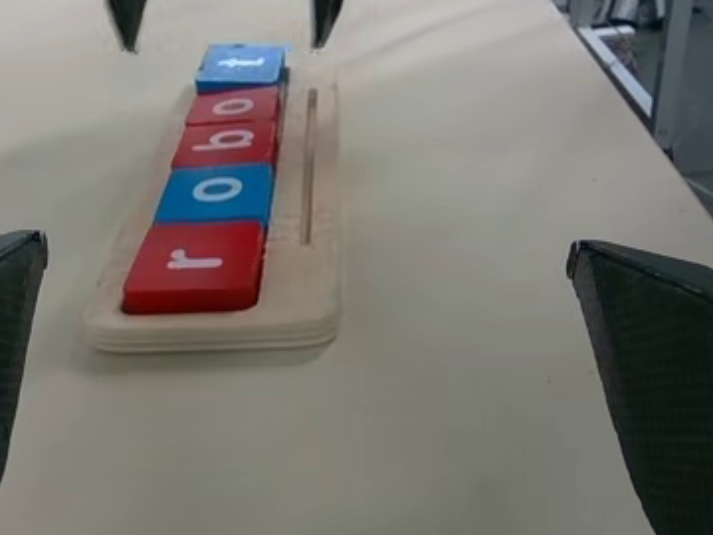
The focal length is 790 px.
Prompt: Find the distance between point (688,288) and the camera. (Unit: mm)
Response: 82 mm

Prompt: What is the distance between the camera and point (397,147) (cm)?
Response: 26.3 cm

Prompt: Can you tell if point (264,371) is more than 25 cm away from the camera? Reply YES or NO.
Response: NO

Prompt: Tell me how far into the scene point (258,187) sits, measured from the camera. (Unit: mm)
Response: 220 mm

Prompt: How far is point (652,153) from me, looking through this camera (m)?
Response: 0.250 m

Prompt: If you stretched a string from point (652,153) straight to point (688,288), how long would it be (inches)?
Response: 7.2 in

